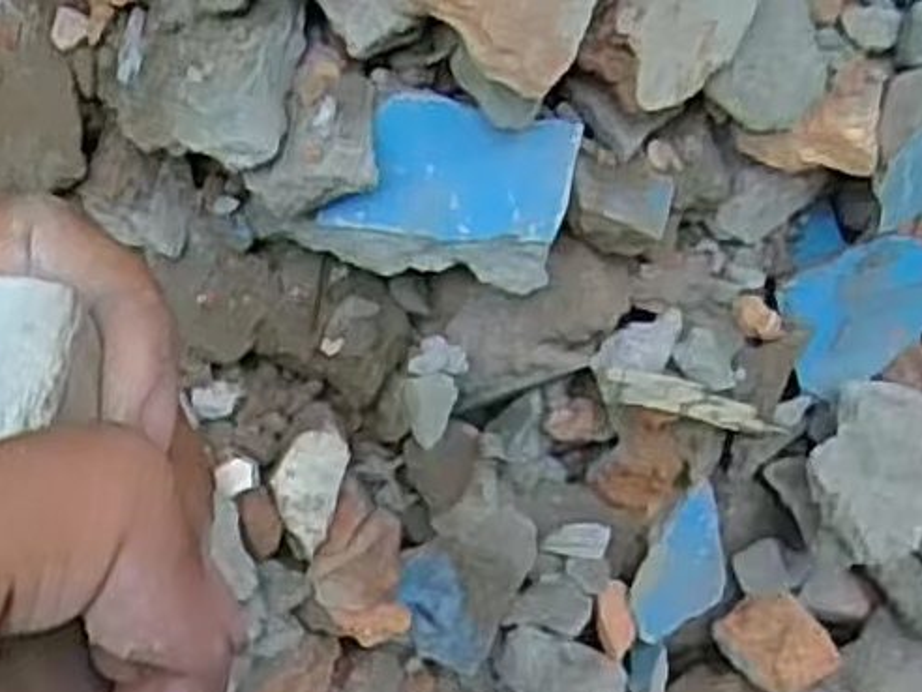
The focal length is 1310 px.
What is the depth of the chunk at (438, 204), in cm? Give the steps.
Endpoints: (293, 232), (547, 281)
True span ≈ 11.6 cm
Span in the image = √((547 − 293)² + (281 − 232)²) = 259 px
Depth = focal length × true span ÷ span in the image = 1310 × 11.6 ÷ 259 = 58.7 cm
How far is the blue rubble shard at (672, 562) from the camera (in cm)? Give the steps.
Endpoints: (718, 507), (638, 638)
True span ≈ 8.3 cm
Span in the image = √((718 − 638)² + (638 − 507)²) = 153 px
Depth = focal length × true span ÷ span in the image = 1310 × 8.3 ÷ 153 = 71.1 cm
